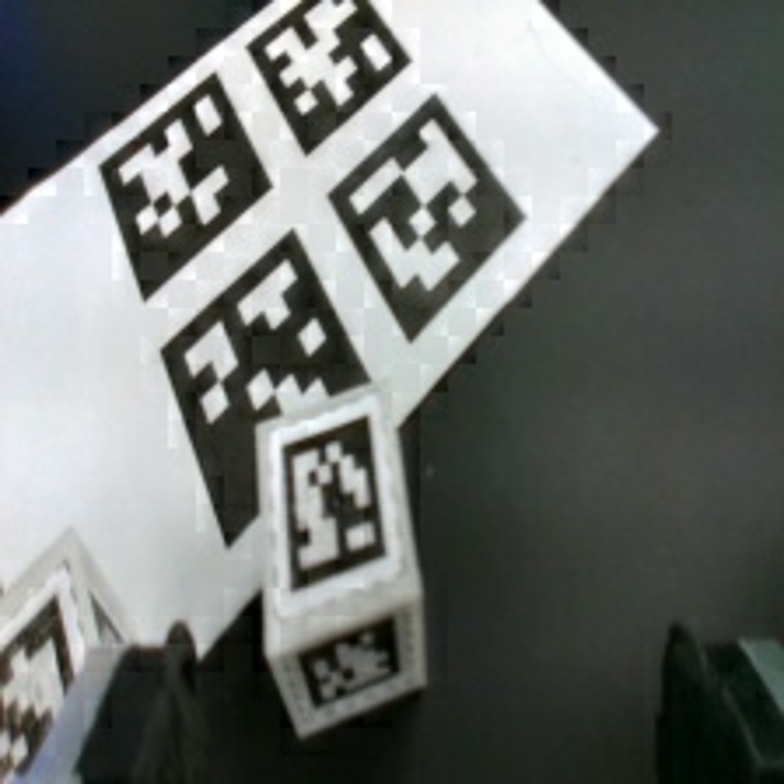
Suppose the tagged block at (344, 617) leans over sideways onto the square tag at (173, 190). Which side of the tagged block at (344, 617) should be propped, left or right, camera's view?
Left
Suppose the tagged block at (344, 617) is rotated so it points at the square tag at (173, 190). Does it then point left or right in the camera's view?
Left
